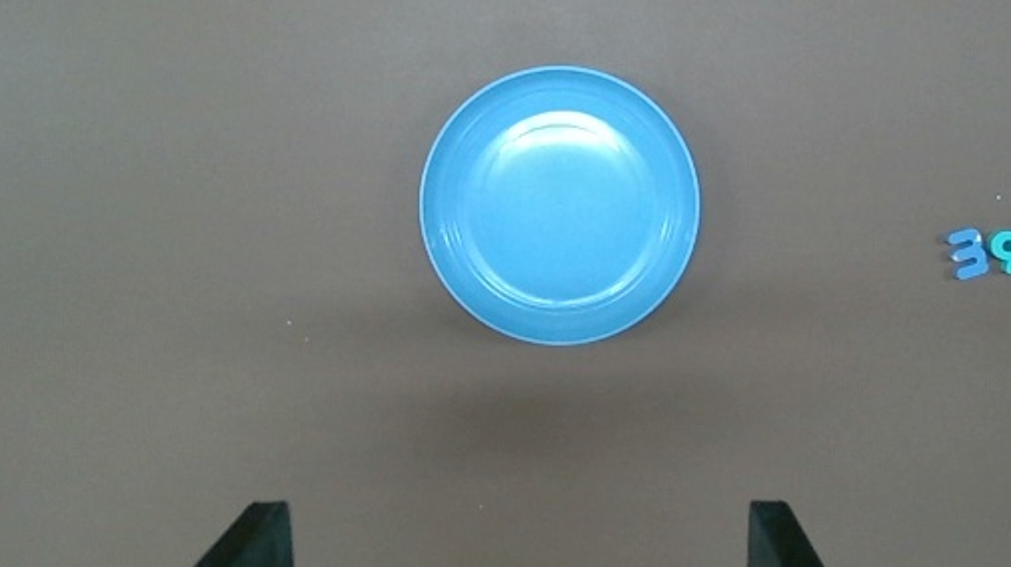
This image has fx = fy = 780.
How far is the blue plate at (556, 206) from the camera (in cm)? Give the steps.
Physical size ≈ 19.9 cm
Opposite edges: (418, 205), (700, 205)
Size in the image = 700 - 418 = 282 px
Depth = focal length × physical size / size in the image = 780 × 19.9 / 282 = 55.0 cm
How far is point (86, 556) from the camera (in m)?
0.596
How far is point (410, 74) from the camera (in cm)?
56.0
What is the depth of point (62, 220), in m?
0.568
